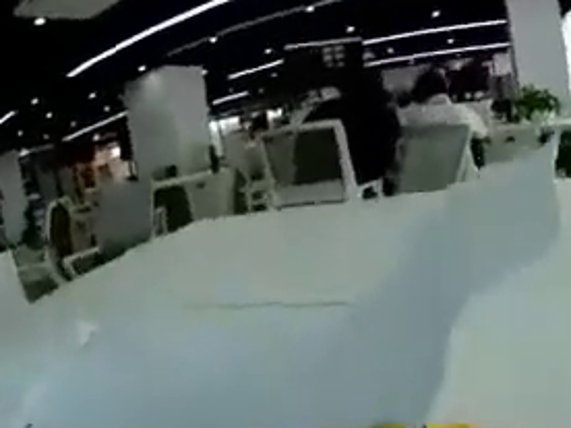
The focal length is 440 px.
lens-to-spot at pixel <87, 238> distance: 2.7 meters
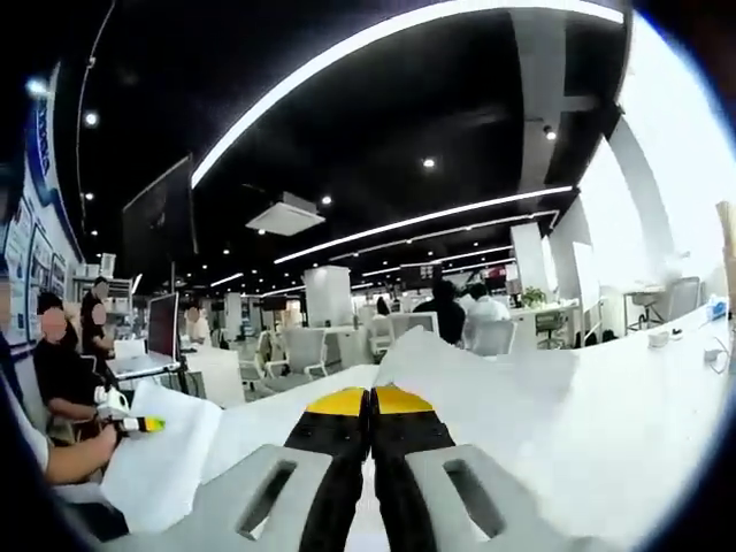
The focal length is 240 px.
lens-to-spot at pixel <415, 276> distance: 3.1 meters
